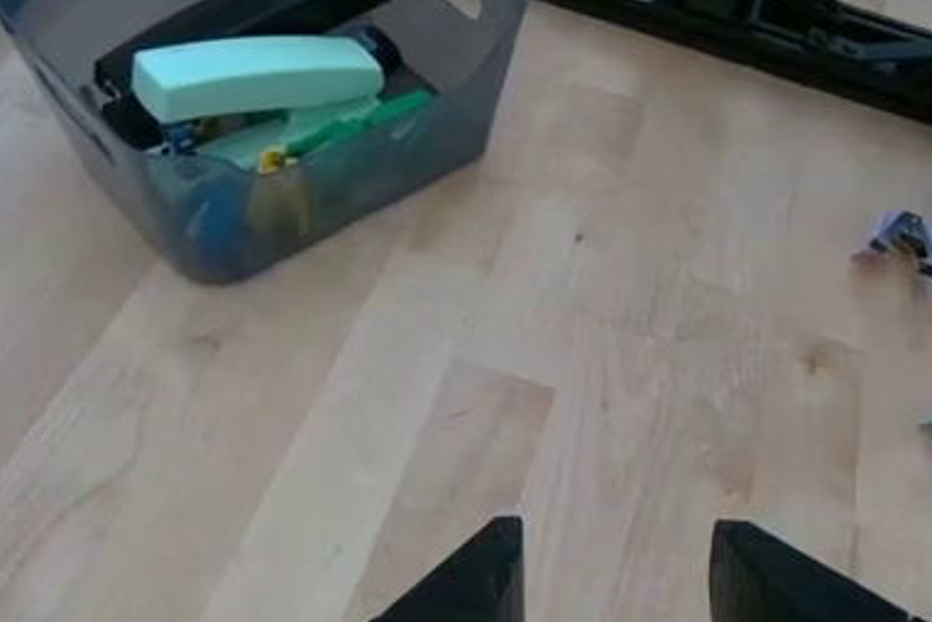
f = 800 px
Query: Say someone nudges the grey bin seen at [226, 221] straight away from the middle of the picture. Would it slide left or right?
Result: Left.
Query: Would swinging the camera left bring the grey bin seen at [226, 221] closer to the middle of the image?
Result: Yes.
